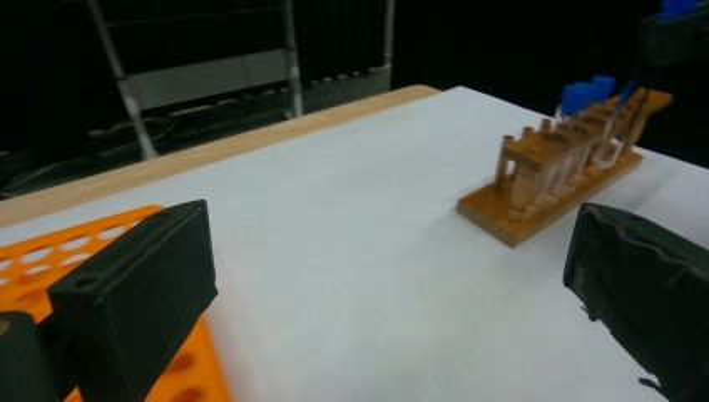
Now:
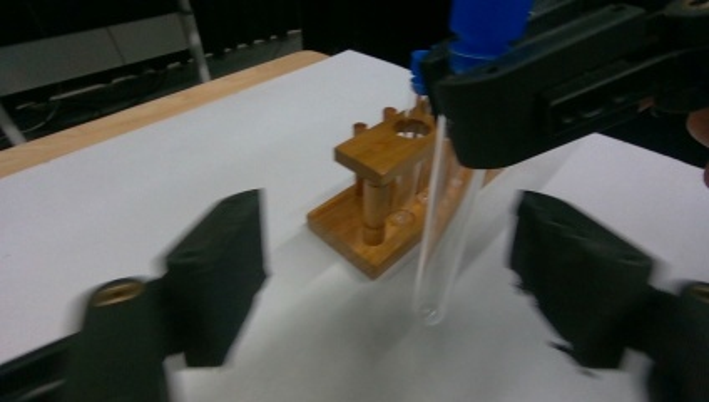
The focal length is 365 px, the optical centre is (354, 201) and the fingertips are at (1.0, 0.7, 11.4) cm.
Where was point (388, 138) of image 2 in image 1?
[541, 143]
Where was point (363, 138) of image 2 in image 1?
[522, 142]
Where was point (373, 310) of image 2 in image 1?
[515, 267]
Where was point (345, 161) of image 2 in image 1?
[511, 156]
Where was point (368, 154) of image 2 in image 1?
[530, 152]
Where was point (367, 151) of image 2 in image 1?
[528, 150]
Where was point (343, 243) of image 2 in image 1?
[489, 221]
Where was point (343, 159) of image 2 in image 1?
[509, 155]
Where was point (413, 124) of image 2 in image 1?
[555, 137]
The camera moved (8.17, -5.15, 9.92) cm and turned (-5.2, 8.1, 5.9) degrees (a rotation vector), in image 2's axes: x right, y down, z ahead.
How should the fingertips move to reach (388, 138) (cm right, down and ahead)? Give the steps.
Same point in image 1: (541, 143)
Lens distortion: small
Corrected for the turn = (541, 143) rotated by (5.2, -8.1, -5.9) degrees = (475, 97)
Disparity in x = 475 - 388 = 87 px
Pixels from centre = 475 - 354 = 121 px
Depth = (focal length * move right - pixels from centre * move ahead) / disparity = (365 * 8.17 - 121 * 9.92) / 87 = (2982.05 - 1200.32) / 87 = 1781.73 / 87 = 20.5 cm
Right of the camera = (x - centre x) * depth / focal length = (388 - 354) * 20.5 / 365 = 1.9 cm
Down from the camera = (y - centre y) * depth / focal length = (138 - 201) * 20.5 / 365 = -3.5 cm
From the fingertips = (right, down, depth) - fingertips = (1.9, -3.5, 20.5) - (1.0, 0.7, 11.4) = (0.9, -4.2, 9.1) cm
Between the fingers? no
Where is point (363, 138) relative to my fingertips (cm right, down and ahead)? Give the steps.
Same point in image 1: (522, 142)
Lens distortion: small
Corrected for the turn = (522, 142) rotated by (5.2, -8.1, -5.9) degrees = (457, 97)
Disparity in x = 457 - 363 = 94 px
Pixels from centre = 457 - 354 = 103 px
Depth = (focal length * move right - pixels from centre * move ahead) / disparity = (365 * 8.17 - 103 * 9.92) / 94 = (2982.05 - 1021.76) / 94 = 1960.29 / 94 = 20.9 cm
Right of the camera = (x - centre x) * depth / focal length = (363 - 354) * 20.9 / 365 = 0.5 cm
Down from the camera = (y - centre y) * depth / focal length = (138 - 201) * 20.9 / 365 = -3.6 cm
From the fingertips = (right, down, depth) - fingertips = (0.5, -3.6, 20.9) - (1.0, 0.7, 11.4) = (-0.5, -4.3, 9.5) cm
Between the fingers? no
